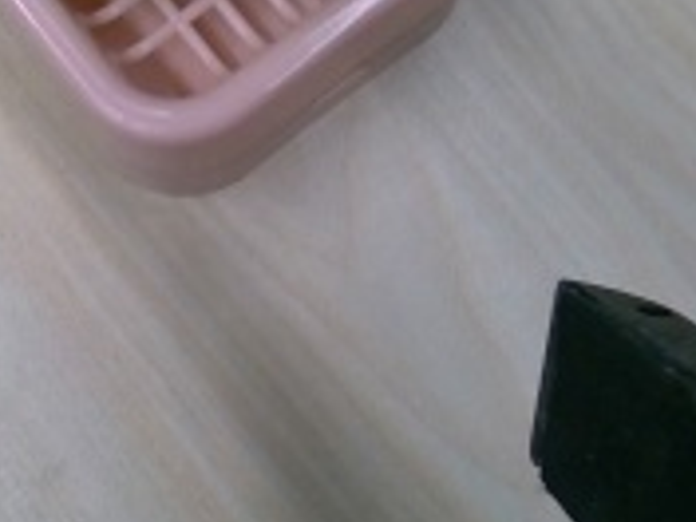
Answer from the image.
[INFO] lens-to-dish at <262, 116> distance: 15.3 cm
[INFO] the surface at <567, 156> camera distance: 18.6 cm
[INFO] the surface at <361, 152> z distance from camera: 18.0 cm
[INFO] camera depth of the surface at <136, 464>: 16.6 cm
[INFO] est. distance the dish at <262, 116> to the surface at <508, 187>: 5.6 cm
[INFO] the surface at <231, 69> camera distance: 16.6 cm
[INFO] the surface at <231, 69> / the surface at <361, 152> distance: 3.2 cm
